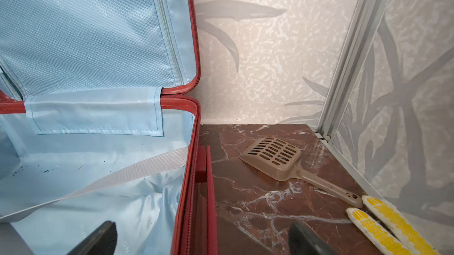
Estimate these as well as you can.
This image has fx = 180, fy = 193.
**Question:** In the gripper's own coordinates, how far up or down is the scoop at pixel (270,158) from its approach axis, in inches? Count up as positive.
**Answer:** -4.0

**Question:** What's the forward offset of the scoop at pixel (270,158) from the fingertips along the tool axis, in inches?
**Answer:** 8.1

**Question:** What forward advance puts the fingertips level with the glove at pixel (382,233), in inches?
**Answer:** 3.3

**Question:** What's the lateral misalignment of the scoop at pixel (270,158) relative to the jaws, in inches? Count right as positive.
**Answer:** 5.0

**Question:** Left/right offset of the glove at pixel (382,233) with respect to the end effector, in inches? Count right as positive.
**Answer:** 9.1

